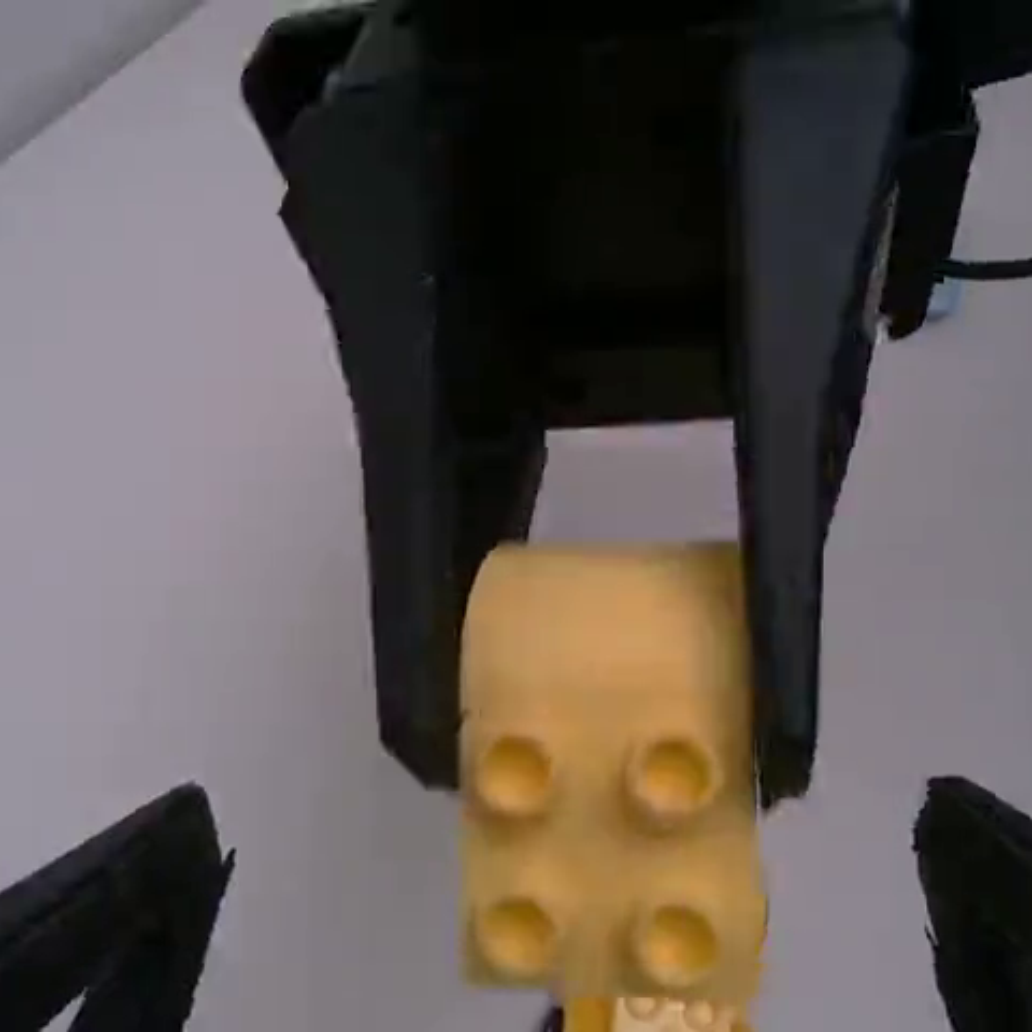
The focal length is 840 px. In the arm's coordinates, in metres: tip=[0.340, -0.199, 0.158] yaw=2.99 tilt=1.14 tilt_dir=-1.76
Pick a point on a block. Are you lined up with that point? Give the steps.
Block: pixel (613, 753)
Spot straight below the gripper: (571, 828)
Gap right in the image ≈ 0.003 m
Gap up in the image ≈ 0.001 m
Image right, in the arm's axes = (cos(yaw), sin(yaw)) = (cos(2.99), sin(2.99)) = (-0.989, 0.151)
Image up, in the arm's axes = (-sin(yaw), cos(yaw)) = (-0.151, -0.989)
Move = gap right * image right + gap up * image up = 0.003 * (-0.989, 0.151) + 0.001 * (-0.151, -0.989) = (-0.003, -0.001) m
New position = tip + move = (0.340, -0.199) + (-0.003, -0.001) = (0.337, -0.200) m
Distance to move = sqrt((-0.003)^2 + (-0.001)^2) = 0.003 m
Lined up (within 0.02 m)? 0.003 < 0.02, so yes
